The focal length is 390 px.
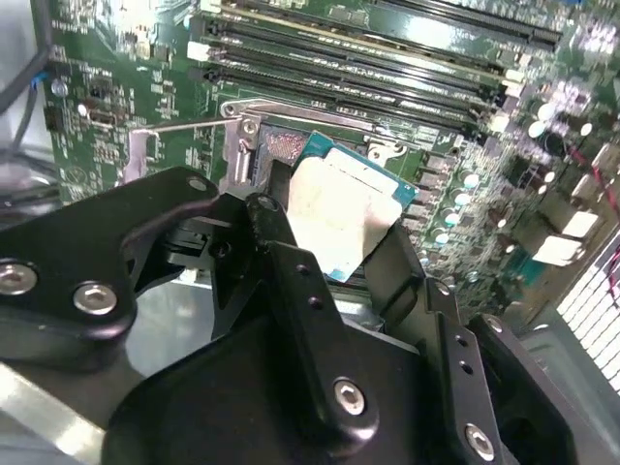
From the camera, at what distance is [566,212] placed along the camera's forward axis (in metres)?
0.211

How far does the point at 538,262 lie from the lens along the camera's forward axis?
0.243 m

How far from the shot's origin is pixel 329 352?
0.229 feet

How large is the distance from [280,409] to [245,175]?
168 millimetres

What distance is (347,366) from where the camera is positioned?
6.9 cm

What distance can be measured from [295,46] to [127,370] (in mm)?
166

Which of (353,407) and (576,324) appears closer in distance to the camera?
(353,407)

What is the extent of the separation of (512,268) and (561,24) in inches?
5.83

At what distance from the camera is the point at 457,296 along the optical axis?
27.7cm

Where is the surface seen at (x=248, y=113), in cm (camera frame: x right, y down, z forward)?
(-3.1, -6.1, 20.1)

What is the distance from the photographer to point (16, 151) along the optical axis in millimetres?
232

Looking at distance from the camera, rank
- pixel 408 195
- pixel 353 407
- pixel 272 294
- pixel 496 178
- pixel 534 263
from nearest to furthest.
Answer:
pixel 353 407 < pixel 272 294 < pixel 408 195 < pixel 496 178 < pixel 534 263

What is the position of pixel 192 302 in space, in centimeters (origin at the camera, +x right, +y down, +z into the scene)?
(-7.5, 4.7, 24.8)

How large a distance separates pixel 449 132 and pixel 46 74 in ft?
0.694

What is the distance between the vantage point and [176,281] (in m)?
0.260

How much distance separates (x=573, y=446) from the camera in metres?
0.082

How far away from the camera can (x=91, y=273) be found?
0.218 ft

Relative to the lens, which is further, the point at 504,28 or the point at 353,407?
the point at 504,28

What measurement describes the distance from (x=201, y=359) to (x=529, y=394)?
0.267 ft

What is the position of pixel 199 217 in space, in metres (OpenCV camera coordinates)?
(-0.031, -0.003, 0.107)

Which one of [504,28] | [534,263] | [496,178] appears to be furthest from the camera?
[534,263]

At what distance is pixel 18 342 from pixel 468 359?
8.9cm

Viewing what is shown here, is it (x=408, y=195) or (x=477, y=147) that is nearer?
(x=408, y=195)
